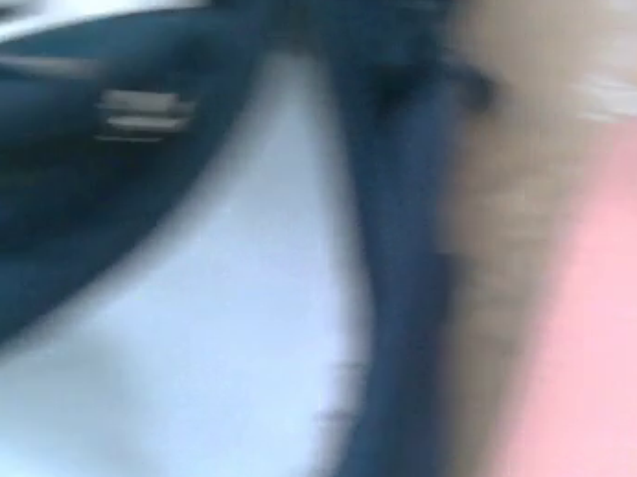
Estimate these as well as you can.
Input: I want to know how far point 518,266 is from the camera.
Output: approx. 24.6cm
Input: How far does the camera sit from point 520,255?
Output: approx. 24.7cm
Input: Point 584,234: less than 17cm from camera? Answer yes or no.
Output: no
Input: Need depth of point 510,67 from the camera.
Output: approx. 26.6cm
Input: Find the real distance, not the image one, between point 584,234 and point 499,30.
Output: approx. 8.7cm
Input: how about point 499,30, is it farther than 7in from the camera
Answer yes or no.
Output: yes
